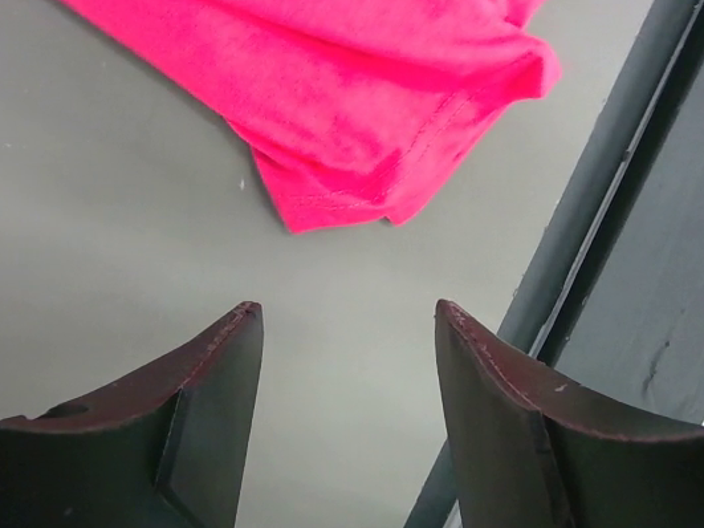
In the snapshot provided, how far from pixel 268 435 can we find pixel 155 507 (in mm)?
174

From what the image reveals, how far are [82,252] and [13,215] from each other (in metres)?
0.027

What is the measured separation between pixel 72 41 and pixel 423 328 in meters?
0.186

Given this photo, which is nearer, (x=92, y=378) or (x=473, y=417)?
(x=473, y=417)

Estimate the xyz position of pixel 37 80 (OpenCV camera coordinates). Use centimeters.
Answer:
(-11.1, -6.5, 17.8)

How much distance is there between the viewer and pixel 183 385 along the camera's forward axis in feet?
0.287

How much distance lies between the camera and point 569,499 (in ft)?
0.194

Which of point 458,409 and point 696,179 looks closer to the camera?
point 458,409

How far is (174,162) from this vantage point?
7.79 inches

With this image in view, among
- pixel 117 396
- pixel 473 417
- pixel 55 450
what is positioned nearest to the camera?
pixel 55 450

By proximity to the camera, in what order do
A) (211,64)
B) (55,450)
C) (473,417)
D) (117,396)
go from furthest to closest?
(211,64) → (473,417) → (117,396) → (55,450)

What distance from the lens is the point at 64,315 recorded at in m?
0.200

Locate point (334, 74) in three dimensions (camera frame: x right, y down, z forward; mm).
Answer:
(-7, -72, 196)

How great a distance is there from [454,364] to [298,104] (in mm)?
120

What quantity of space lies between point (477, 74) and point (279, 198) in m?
0.094

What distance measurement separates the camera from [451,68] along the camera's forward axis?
0.651 ft

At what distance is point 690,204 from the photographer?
272 millimetres

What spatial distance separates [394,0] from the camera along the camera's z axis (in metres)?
0.188

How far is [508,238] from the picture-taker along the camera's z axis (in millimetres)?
249

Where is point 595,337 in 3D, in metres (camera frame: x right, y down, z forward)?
(0.129, 0.039, 0.276)

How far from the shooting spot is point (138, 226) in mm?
200

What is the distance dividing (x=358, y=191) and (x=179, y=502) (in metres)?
0.147
